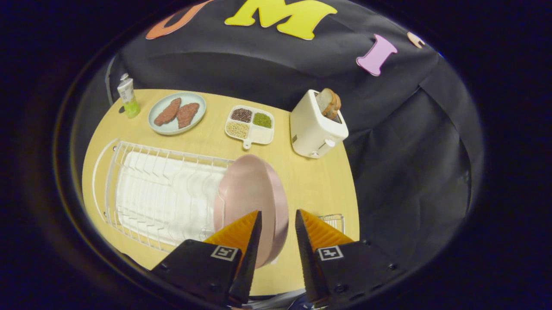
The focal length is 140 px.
**What's the depth of the table seen at [319, 181] in this frame?
[A] 24.3 cm
[B] 46.8 cm**
[B]

**What's the z-distance of pixel [260, 150] from the camera?
[A] 29.2 cm
[B] 19.2 cm
[C] 67.0 cm
[D] 44.2 cm**
[D]

**how far apart pixel [242, 107] and pixel [237, 141]
[A] 34.9 cm
[B] 17.7 cm
[C] 9.0 cm**
[B]

